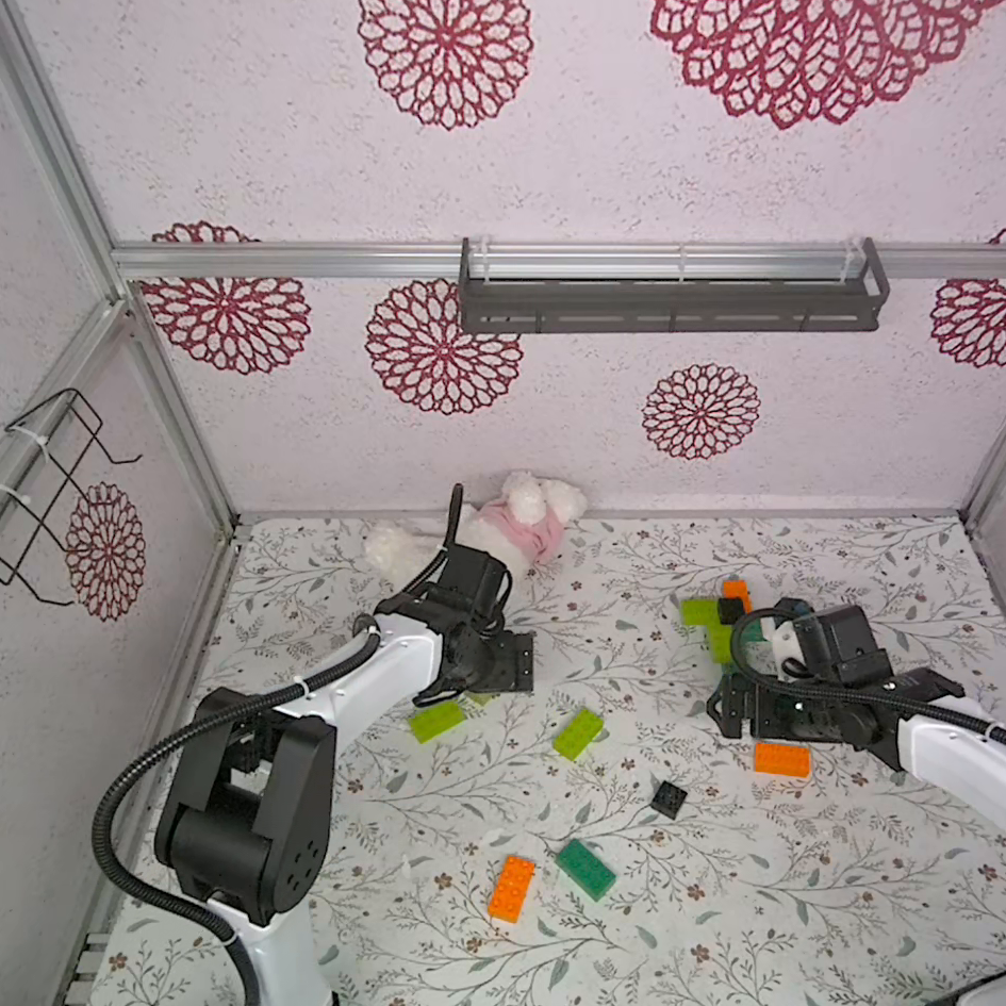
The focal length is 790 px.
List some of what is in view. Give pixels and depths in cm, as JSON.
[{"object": "orange lego brick", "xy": [507, 896], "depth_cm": 85.6}, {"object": "dark green lego brick", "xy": [583, 867], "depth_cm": 87.7}, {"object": "black lego block", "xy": [669, 800], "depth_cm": 92.2}]
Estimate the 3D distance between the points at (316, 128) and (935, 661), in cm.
98.8
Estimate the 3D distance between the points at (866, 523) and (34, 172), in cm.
115.6
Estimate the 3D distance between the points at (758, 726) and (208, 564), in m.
0.896
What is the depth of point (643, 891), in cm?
87.2
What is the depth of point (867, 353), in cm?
107.1
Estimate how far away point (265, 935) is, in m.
0.531
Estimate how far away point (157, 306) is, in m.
1.001
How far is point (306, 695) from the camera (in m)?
0.540
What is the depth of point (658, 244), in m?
0.947
